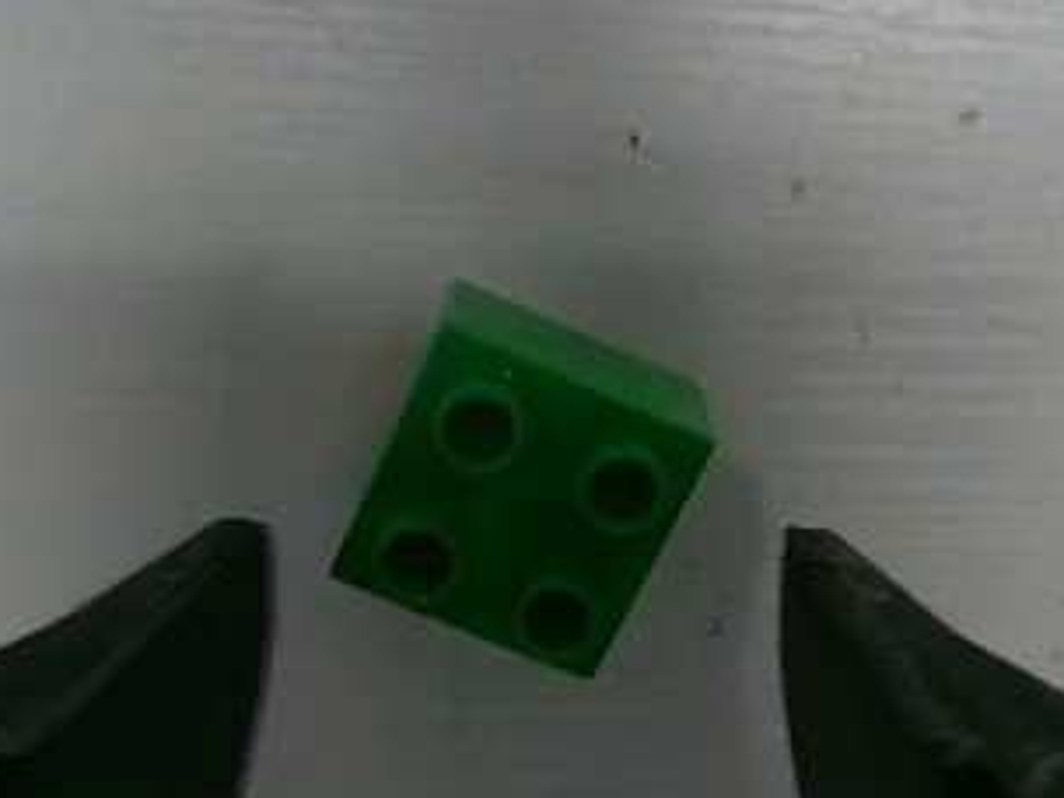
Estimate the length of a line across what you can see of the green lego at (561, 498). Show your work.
Actual size: about 3.0 cm
Edge pixels: (398, 429), (662, 542)
Apparent size = sqrt((662 - 398)^2 + (542 - 429)^2) = 287 px
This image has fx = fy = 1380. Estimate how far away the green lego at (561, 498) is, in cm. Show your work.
Distance = focal length * actual size / apparent size = 1380 * 3.0 / 287 = 14.4 cm
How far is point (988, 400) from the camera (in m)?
0.161
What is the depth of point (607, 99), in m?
0.150
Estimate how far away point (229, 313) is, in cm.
15.7
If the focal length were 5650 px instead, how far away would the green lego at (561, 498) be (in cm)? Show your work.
Distance = focal length * actual size / apparent size = 5650 * 3.0 / 287 = 59.1 cm
